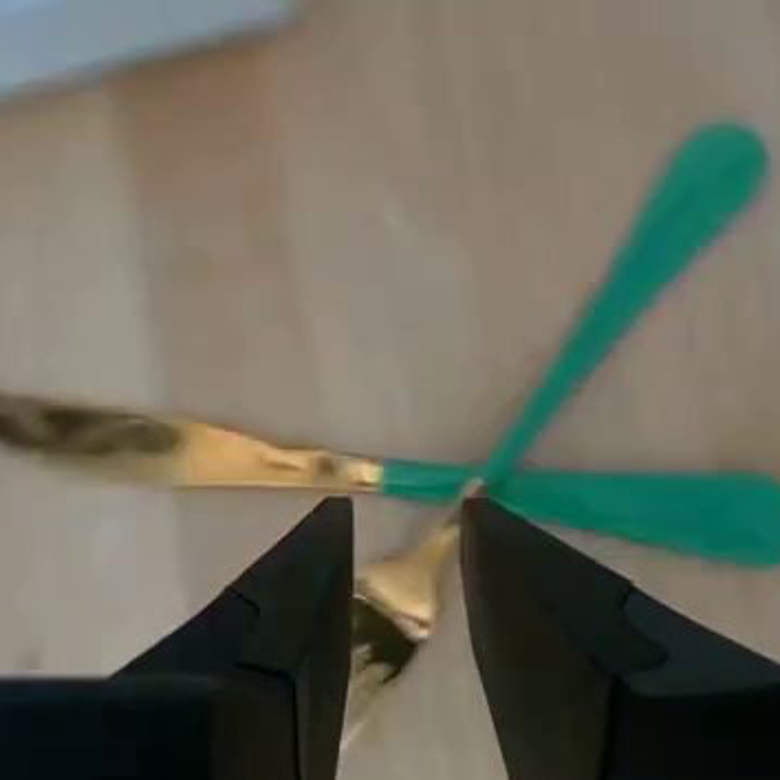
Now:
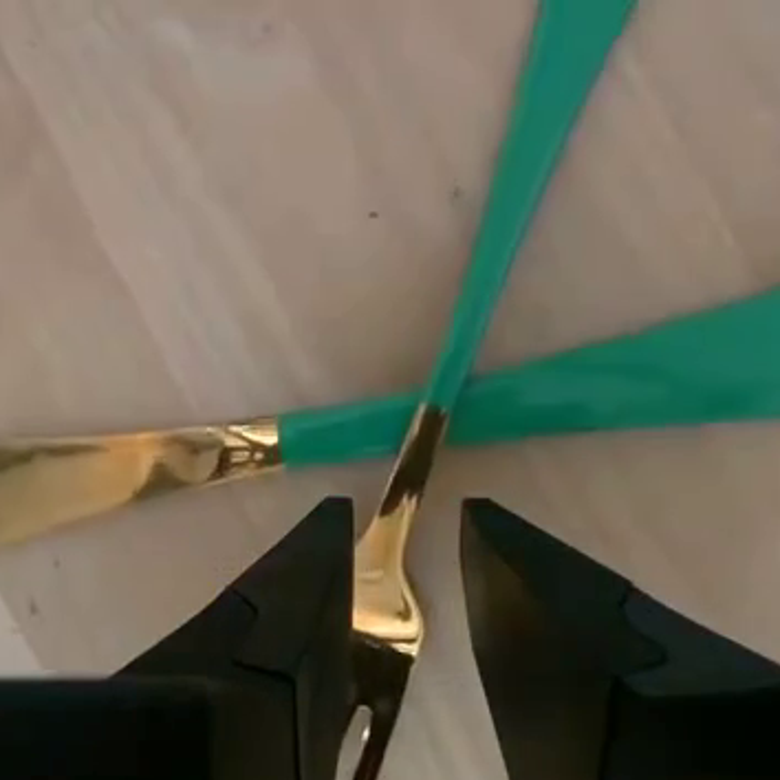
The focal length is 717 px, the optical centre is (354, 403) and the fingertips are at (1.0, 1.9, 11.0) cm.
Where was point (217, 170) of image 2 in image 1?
[385, 297]
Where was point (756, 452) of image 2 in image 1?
[686, 575]
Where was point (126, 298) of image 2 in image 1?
[311, 359]
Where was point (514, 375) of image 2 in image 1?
[543, 477]
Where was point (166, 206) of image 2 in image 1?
[351, 310]
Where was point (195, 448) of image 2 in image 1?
[329, 465]
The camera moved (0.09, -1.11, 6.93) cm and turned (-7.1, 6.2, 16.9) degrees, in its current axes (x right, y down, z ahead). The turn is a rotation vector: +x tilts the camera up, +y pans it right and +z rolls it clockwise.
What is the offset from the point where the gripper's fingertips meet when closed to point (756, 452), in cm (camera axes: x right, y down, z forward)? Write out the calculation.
In image 1: (686, 575)
Lens distortion: small
Without the rotation = (686, 575) rotated by (7.1, -6.2, -16.9) degrees = (614, 393)
Disparity in x = 614 − 756 = -142 px
Pixels from centre = 614 − 354 = 260 px
Depth = (focal length × move right − pixels from centre × move ahead) ÷ disparity = (717 × 0.09 − 260 × 6.93) ÷ (-142) = (64.53 − 1801.8) ÷ (-142) = -1737.27 ÷ (-142) = 12.2 cm
Right of the camera = (x − centre x) × depth ÷ focal length = (756 − 354) × 12.2 ÷ 717 = 6.8 cm
Down from the camera = (y − centre y) × depth ÷ focal length = (452 − 403) × 12.2 ÷ 717 = 0.8 cm
Offset = (right, down, depth) − fingertips = (6.8, 0.8, 12.2) − (1.0, 1.9, 11.0) = (5.8, -1.1, 1.2) cm
Would the fingertips close on that exact spot? no
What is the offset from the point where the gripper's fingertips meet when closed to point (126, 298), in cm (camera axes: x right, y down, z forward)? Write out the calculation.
In image 1: (311, 359)
Lens distortion: small
Without the rotation = (311, 359) rotated by (7.1, -6.2, -16.9) degrees = (208, 295)
Disparity in x = 208 − 126 = 82 px
Pixels from centre = 208 − 354 = -146 px
Depth = (focal length × move right − pixels from centre × move ahead) ÷ disparity = (717 × 0.09 − (-146) × 6.93) ÷ 82 = (64.53 − (-1011.78)) ÷ 82 = 1076.31 ÷ 82 = 13.1 cm
Right of the camera = (x − centre x) × depth ÷ focal length = (126 − 354) × 13.1 ÷ 717 = -4.2 cm
Down from the camera = (y − centre y) × depth ÷ focal length = (298 − 403) × 13.1 ÷ 717 = -1.9 cm
Offset = (right, down, depth) − fingertips = (-4.2, -1.9, 13.1) − (1.0, 1.9, 11.0) = (-5.2, -3.8, 2.1) cm
Would the fingertips close on that exact spot? no
